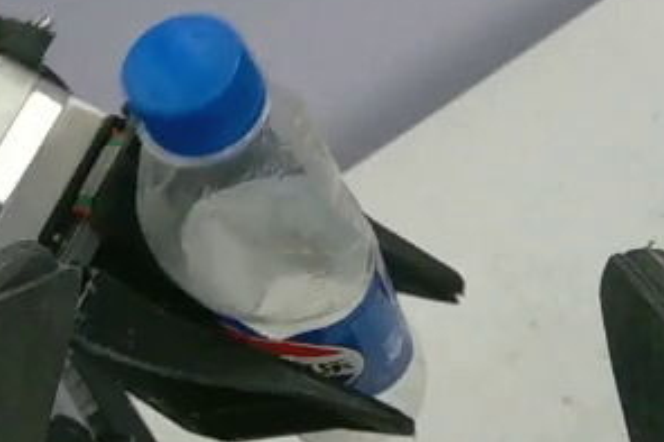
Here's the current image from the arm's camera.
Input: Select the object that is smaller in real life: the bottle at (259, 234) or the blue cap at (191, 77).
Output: The blue cap.
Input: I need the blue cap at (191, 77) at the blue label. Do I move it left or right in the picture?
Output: Right.
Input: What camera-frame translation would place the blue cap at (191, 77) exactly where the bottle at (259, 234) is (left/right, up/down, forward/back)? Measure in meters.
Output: 0.011 metres right, 0.037 metres down, 0.036 metres forward.
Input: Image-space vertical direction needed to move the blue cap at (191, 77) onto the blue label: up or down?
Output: Down.
